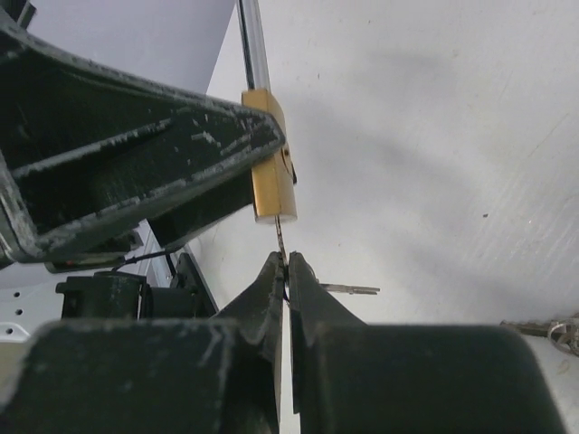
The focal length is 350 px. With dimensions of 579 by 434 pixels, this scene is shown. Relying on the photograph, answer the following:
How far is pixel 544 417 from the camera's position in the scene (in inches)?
1.16

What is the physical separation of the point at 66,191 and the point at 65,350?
9.7 cm

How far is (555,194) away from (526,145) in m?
0.029

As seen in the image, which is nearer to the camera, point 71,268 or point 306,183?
point 71,268

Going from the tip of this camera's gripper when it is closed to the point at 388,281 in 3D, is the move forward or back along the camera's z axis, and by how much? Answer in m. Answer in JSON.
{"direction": "forward", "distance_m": 0.072}

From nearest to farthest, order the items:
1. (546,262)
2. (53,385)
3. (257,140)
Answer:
1. (53,385)
2. (257,140)
3. (546,262)

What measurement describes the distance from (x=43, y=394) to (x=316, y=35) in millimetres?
358

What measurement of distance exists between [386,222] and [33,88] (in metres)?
0.192

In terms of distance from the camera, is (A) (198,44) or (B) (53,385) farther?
(A) (198,44)

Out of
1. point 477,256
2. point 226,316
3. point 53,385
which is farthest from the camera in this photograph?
point 477,256

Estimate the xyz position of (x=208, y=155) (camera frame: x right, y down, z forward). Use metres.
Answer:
(-0.027, -0.021, 0.114)

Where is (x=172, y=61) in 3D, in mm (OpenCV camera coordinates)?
(-197, -262, 580)

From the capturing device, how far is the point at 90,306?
1.165 feet

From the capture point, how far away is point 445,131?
0.205 metres

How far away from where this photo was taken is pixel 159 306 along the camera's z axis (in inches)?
15.99

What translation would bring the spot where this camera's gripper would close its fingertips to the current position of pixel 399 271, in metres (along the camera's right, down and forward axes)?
(0.068, 0.014, 0.067)

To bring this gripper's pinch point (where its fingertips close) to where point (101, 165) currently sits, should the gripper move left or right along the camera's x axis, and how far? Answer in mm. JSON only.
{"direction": "left", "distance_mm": 60}

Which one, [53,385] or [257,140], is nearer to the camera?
[53,385]

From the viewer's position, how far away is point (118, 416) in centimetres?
2.9

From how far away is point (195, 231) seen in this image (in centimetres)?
17.7

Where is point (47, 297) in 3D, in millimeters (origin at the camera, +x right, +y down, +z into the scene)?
(-242, 77, 347)

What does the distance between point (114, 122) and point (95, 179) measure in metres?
0.020

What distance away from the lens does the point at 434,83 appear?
21.6 centimetres

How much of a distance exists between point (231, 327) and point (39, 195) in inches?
3.95

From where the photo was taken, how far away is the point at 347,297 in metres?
0.247

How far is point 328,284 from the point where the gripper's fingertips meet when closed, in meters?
0.122

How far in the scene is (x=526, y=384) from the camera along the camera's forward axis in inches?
1.22
